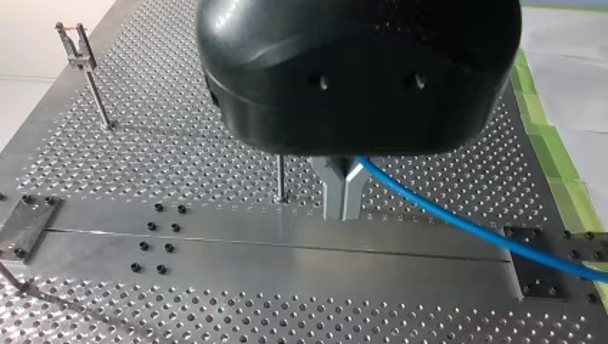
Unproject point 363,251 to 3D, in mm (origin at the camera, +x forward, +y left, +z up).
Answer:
(540, -69, -87)

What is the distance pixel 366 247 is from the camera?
543 millimetres

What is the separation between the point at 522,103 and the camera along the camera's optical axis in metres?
0.761

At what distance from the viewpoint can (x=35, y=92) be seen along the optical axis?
5.984ft

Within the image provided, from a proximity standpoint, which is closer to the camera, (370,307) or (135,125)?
(370,307)

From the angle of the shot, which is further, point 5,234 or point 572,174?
point 572,174

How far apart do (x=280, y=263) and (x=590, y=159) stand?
515mm

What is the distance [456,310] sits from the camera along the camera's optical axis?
1.618 ft

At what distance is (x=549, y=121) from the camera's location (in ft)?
2.418

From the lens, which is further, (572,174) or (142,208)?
(572,174)

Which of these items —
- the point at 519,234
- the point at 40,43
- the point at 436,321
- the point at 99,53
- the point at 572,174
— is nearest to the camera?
the point at 436,321

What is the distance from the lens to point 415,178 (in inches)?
24.57

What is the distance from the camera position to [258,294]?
1.630 ft

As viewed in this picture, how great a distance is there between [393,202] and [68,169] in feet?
1.494

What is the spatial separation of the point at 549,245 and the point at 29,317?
61.9cm

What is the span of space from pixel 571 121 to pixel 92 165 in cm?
76.4

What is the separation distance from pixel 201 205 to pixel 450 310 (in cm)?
33.4

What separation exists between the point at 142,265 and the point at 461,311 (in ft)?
1.213

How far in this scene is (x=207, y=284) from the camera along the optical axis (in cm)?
50.1

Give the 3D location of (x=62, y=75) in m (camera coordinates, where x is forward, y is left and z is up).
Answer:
(0.762, 0.427, 0.185)

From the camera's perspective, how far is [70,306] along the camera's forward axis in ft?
1.572

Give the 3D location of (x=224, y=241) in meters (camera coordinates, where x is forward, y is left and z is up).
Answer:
(0.543, 0.104, -0.075)

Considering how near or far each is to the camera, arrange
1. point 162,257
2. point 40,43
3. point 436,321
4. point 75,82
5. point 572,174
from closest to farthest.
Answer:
point 436,321 → point 162,257 → point 572,174 → point 75,82 → point 40,43
